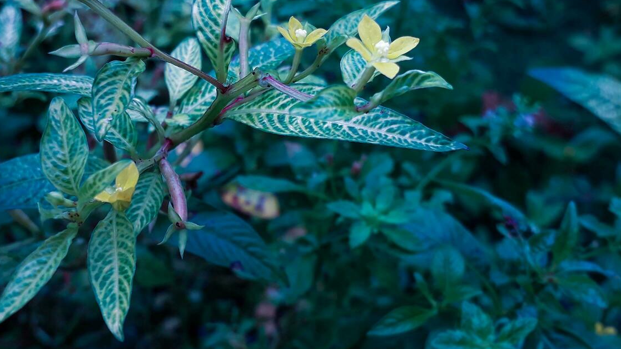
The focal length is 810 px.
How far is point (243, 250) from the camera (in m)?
0.262
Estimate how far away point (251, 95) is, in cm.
21.7
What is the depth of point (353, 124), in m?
0.201
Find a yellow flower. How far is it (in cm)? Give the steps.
Pixel: (380, 46)
Edges: (359, 34), (407, 59)
Span in the image = √((407 - 359)² + (59 - 34)²) = 54 px
True span ≈ 1.4 cm
Distance = focal length × true span / span in the image = 810 × 1.4 / 54 = 21.0 cm
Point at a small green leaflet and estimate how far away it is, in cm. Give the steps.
Pixel: (344, 131)
Edges: (232, 109), (465, 146)
Span in the image = √((465 - 232)² + (146 - 109)²) = 236 px
True span ≈ 5.9 cm
Distance = focal length × true span / span in the image = 810 × 5.9 / 236 = 20.2 cm
